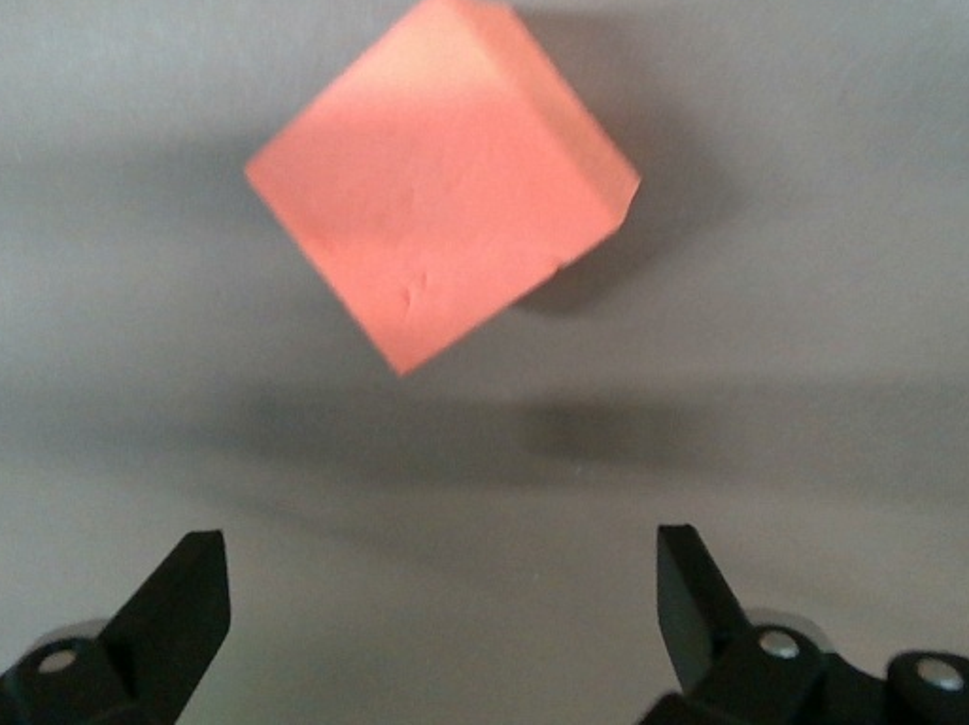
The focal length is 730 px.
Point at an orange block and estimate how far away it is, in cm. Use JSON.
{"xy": [446, 176], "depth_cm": 14.8}
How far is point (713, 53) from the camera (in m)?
0.188
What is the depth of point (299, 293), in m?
0.240
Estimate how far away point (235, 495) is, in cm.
27.4
